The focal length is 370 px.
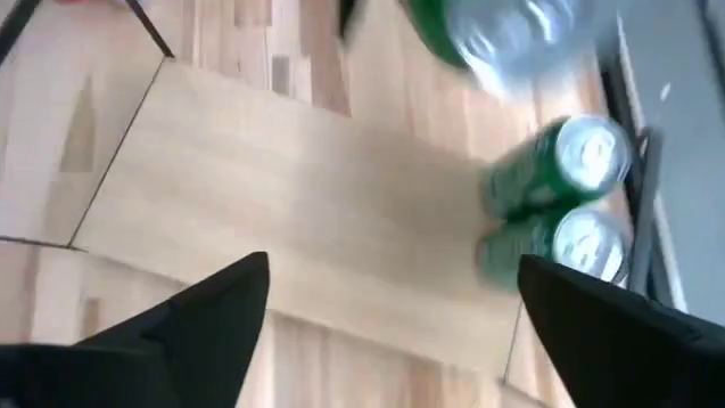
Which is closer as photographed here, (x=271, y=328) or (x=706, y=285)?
(x=271, y=328)

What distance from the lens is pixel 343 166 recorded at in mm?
360

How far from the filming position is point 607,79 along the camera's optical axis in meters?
0.452

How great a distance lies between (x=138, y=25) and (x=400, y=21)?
0.998 feet

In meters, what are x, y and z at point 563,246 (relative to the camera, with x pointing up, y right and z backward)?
(-0.027, 0.128, -0.231)

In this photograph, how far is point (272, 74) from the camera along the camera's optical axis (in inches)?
16.64

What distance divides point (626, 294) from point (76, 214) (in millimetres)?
451

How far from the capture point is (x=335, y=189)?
0.355 meters

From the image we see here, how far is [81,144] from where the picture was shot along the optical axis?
387mm

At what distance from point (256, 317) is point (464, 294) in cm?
28.4

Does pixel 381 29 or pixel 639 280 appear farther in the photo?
pixel 381 29

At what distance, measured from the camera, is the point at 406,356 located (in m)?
0.370

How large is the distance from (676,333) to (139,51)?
19.83 inches

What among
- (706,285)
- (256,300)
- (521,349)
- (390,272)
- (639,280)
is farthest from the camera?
(706,285)

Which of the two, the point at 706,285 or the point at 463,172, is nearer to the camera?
the point at 463,172

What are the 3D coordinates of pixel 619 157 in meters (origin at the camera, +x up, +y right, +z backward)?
(0.031, 0.176, -0.247)

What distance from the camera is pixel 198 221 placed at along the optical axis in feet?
1.111

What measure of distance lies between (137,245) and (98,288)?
7.6 centimetres

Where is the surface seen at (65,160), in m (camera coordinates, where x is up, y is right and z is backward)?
(0.045, -0.307, -0.382)

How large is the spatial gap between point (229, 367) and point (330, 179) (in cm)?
28.2

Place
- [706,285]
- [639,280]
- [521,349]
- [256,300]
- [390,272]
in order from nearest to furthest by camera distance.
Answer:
[256,300], [639,280], [390,272], [521,349], [706,285]

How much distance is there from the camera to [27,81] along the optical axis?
396 mm

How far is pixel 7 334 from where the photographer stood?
0.344m
